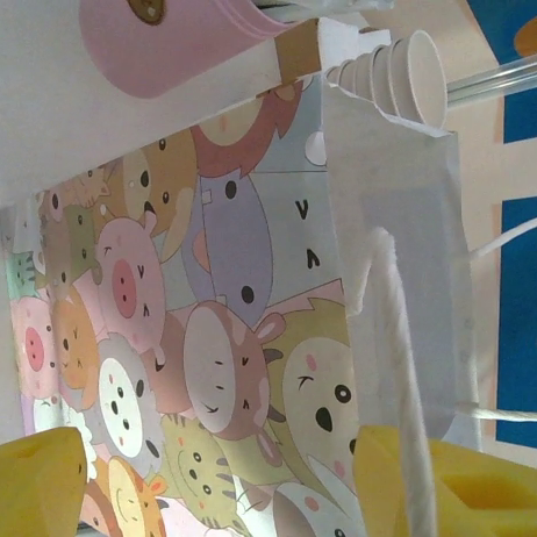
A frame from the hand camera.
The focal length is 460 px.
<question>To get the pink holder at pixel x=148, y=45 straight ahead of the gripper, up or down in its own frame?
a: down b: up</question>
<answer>b</answer>
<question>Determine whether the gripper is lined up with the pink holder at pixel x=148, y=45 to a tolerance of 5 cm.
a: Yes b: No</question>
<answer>b</answer>
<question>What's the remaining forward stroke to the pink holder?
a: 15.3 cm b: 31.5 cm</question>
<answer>b</answer>
